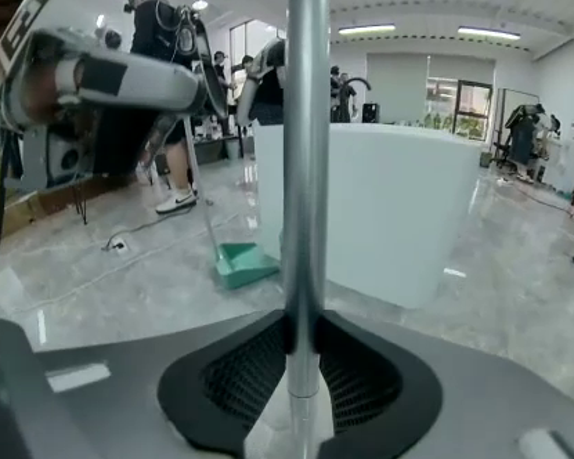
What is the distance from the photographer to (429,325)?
56.3 cm

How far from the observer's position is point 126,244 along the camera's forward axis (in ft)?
3.79

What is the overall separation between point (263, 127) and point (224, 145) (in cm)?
304.4

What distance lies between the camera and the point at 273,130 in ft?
2.19

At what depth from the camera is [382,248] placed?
2.040 ft

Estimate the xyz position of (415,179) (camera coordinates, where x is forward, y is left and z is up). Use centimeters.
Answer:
(47.1, -33.2, 13.0)

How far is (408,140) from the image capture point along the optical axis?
1.441ft

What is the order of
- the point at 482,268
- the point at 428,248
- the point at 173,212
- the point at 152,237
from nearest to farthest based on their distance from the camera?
the point at 428,248 < the point at 482,268 < the point at 152,237 < the point at 173,212

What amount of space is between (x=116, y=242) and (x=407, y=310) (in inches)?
63.68

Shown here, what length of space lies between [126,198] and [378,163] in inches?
98.66

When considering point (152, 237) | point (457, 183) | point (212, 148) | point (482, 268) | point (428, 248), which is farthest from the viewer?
point (212, 148)

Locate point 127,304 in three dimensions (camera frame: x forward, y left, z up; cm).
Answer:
(73.3, 65.2, -31.1)

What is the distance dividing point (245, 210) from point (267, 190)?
2.541 feet

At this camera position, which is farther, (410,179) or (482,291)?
(482,291)

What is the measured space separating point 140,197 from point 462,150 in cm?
257.5

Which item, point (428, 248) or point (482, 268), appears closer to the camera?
point (428, 248)

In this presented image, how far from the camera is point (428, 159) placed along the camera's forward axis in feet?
1.41

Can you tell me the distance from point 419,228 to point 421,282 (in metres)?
0.20

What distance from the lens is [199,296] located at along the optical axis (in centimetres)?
79.0

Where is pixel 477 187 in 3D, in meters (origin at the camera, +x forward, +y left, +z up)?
(1.757, -2.126, 0.454)

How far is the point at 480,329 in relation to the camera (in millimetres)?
492

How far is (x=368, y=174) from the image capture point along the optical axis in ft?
1.79
